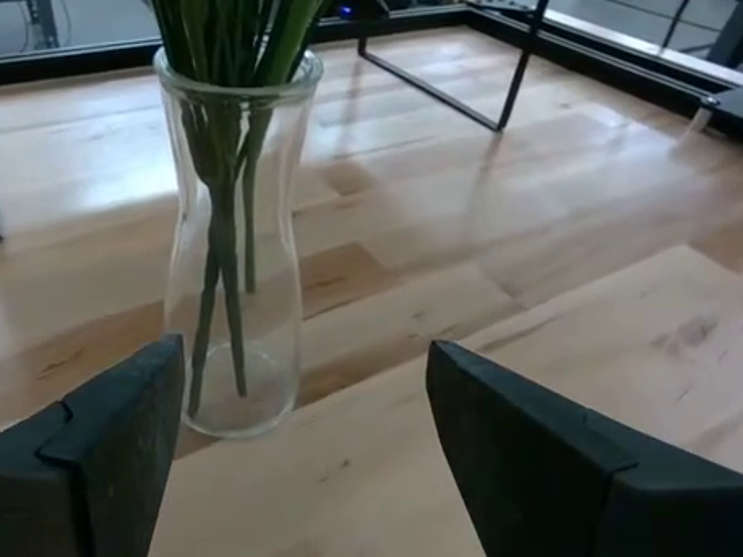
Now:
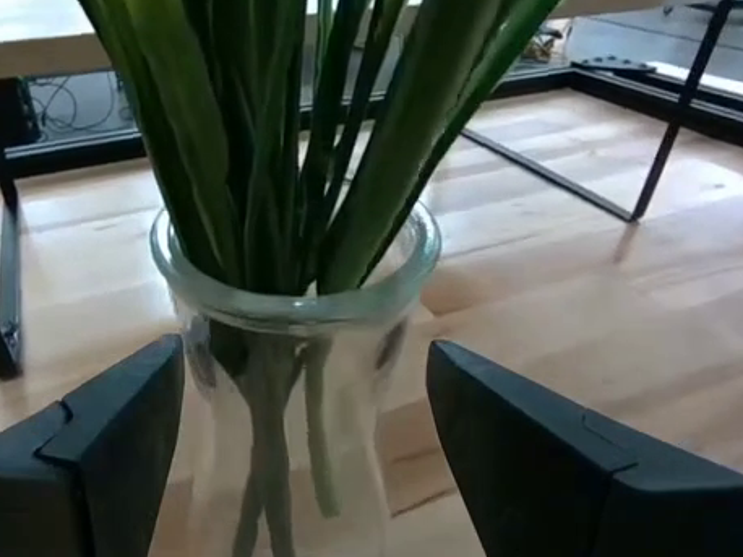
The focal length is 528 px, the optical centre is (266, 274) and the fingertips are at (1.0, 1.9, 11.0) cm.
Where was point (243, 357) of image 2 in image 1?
[212, 162]
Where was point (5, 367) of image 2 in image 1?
out of view
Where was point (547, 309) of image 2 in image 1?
[423, 191]
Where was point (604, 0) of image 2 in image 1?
out of view
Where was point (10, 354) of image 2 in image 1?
out of view
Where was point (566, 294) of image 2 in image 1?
[440, 181]
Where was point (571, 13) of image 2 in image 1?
out of view
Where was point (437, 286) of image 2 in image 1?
[341, 176]
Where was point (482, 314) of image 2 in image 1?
[374, 195]
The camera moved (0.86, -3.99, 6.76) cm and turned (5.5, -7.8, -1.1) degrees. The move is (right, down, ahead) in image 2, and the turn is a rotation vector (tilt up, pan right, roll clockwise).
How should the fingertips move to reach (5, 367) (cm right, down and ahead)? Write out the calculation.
Same point in image 1: out of view, so can't triangulate
Depth ~ 24.8 cm
Right of the camera = (x - centre x) * depth / focal length = (5 - 266) * 24.8 / 528 = -12.3 cm
Down from the camera = (y - centre y) * depth / focal length = (367 - 274) * 24.8 / 528 = 4.4 cm
From the fingertips = (right, down, depth) - fingertips = (-12.3, 4.4, 24.8) - (1.0, 1.9, 11.0) = (-13.3, 2.5, 13.8) cm
Between the fingers? no
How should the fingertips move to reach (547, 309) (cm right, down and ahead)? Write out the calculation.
Same point in image 1: (423, 191)
Lens distortion: small
Corrected for the turn = (423, 191) rotated by (-5.5, 7.8, 1.1) degrees = (504, 243)
Parallax in y = 243 - 309 = -66 px
Pixels from centre = 243 - 274 = -31 px
Depth = (focal length * move down - pixels from centre * move ahead) / parallax = (528 * (-3.99) - (-31) * 6.76) / (-66) = (-2106.72 - (-209.56)) / (-66) = -1897.16 / (-66) = 28.7 cm
Right of the camera ~ 15.4 cm
Down from the camera ~ 1.9 cm
From the fingertips = (right, down, depth) - fingertips = (15.4, 1.9, 28.7) - (1.0, 1.9, 11.0) = (14.4, 0.0, 17.7) cm
Between the fingers? no
